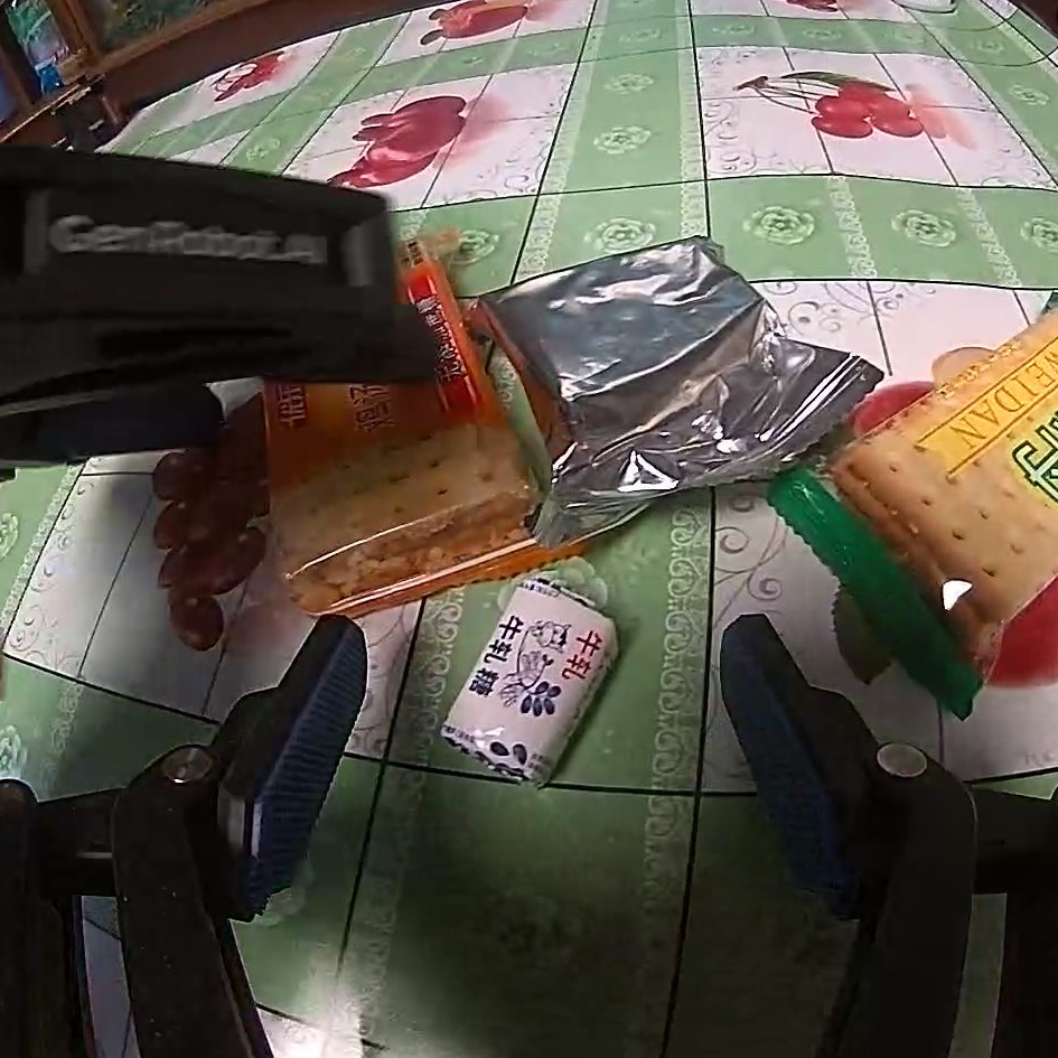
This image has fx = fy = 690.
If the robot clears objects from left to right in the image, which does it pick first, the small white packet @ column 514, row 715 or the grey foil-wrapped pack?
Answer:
the small white packet
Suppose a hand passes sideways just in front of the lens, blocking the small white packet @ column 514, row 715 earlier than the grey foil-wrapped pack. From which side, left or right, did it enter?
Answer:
left
